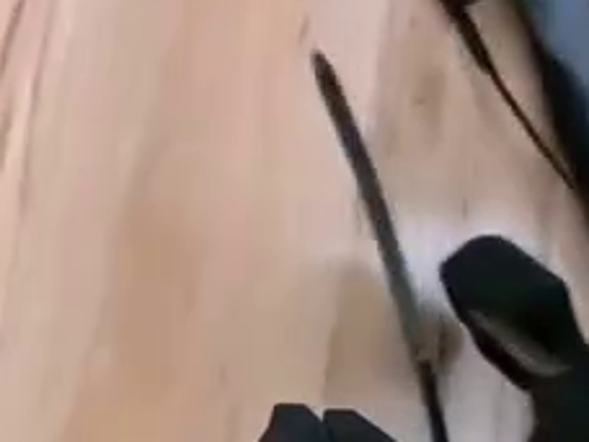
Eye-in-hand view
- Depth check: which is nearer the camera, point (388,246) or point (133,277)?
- It's point (133,277).
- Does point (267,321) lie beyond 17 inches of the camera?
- No
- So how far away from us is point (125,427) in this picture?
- Roughly 8.5 inches from the viewpoint.
